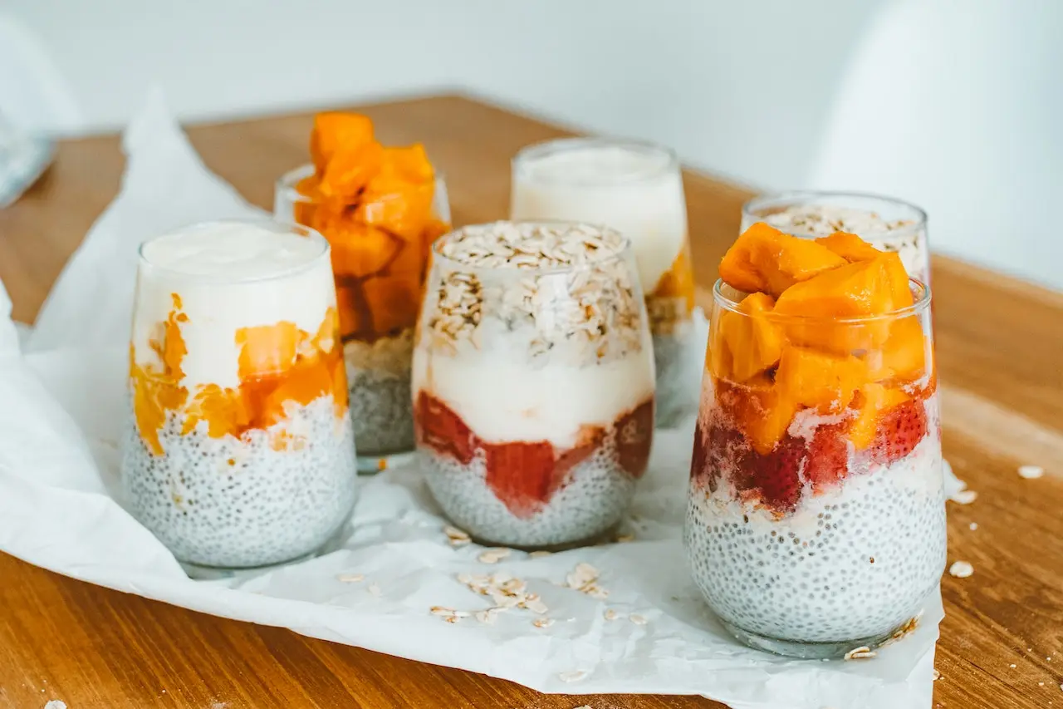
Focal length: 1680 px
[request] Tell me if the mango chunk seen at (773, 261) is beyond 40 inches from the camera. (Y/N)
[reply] N
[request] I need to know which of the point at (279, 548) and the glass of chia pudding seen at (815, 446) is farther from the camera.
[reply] The point at (279, 548)
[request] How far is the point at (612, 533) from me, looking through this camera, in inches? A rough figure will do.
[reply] Around 24 inches
